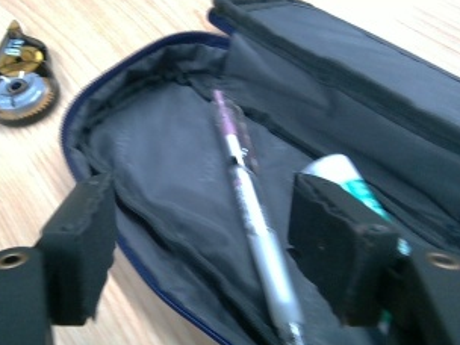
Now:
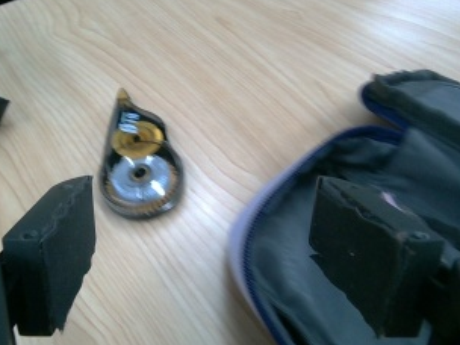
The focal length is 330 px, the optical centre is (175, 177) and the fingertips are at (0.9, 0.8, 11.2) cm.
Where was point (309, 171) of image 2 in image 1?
[147, 72]
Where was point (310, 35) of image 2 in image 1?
out of view
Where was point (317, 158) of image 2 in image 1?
[152, 59]
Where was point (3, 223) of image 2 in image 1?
out of view
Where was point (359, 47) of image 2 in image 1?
out of view
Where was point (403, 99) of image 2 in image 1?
[231, 10]
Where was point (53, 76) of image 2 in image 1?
out of view
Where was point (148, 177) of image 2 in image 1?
[23, 89]
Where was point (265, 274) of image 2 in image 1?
[101, 152]
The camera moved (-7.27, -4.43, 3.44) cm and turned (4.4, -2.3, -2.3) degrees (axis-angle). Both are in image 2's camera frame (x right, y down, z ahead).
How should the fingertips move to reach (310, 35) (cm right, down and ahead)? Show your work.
In image 1: out of view, so can't triangulate
Estimated depth ≈ 27.8 cm
Right of the camera ≈ 11.5 cm
Down from the camera ≈ -12.1 cm
From the fingertips = (right, down, depth) - fingertips = (11.5, -12.1, 27.8) - (0.9, 0.8, 11.2) = (10.6, -12.9, 16.6) cm
Between the fingers? no
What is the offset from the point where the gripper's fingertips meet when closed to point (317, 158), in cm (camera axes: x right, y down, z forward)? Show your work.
In image 1: (152, 59)
Lens distortion: small
Corrected for the turn = (152, 59) rotated by (-4.4, 2.3, 2.3) degrees = (170, 87)
Disparity in x = 170 - 317 = -147 px
Pixels from centre = 170 - 175 = -5 px
Depth = (focal length × move right - pixels from centre × move ahead) / disparity = (330 × (-7.27) - (-5) × 3.44) / (-147) = (-2399.1 - (-17.2)) / (-147) = -2381.9 / (-147) = 16.2 cm
Right of the camera = (x - centre x) × depth / focal length = (317 - 175) × 16.2 / 330 = 7.0 cm
Down from the camera = (y - centre y) × depth / focal length = (158 - 177) × 16.2 / 330 = -0.9 cm
From the fingertips = (right, down, depth) - fingertips = (7.0, -0.9, 16.2) - (0.9, 0.8, 11.2) = (6.1, -1.7, 5.0) cm
Between the fingers? no
